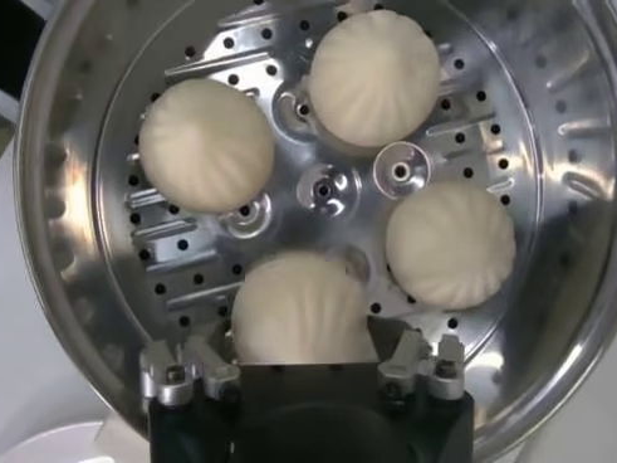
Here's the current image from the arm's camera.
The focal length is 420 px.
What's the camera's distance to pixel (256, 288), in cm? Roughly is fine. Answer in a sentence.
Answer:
From the lens, pixel (256, 288) is about 24 centimeters away.
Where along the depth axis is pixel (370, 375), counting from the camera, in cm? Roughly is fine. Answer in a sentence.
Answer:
From the viewpoint of this photo, pixel (370, 375) is 16 centimeters away.
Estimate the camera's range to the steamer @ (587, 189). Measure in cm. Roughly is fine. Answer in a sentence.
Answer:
From where the picture was taken, the steamer @ (587, 189) is about 23 centimeters away.
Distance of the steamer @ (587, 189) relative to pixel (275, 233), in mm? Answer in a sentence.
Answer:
The estimated distance from the steamer @ (587, 189) to pixel (275, 233) is 177 millimeters.
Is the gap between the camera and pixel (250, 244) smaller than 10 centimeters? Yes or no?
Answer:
no
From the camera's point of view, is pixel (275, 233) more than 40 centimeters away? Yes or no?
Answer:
no
